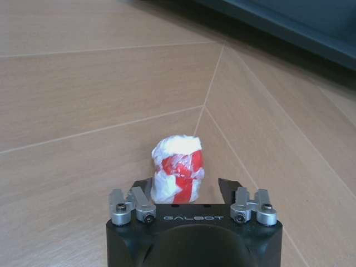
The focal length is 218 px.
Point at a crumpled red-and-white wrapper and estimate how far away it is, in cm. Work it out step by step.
Location: (178, 168)
Endpoints: (156, 168), (204, 170)
Span in the image = √((204 - 156)² + (170 - 168)²) = 48 px
Physical span ≈ 4.5 cm
Distance = focal length × physical span / span in the image = 218 × 4.5 / 48 = 20.4 cm
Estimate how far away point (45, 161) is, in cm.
21.5
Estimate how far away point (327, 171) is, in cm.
31.4
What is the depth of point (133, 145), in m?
0.251
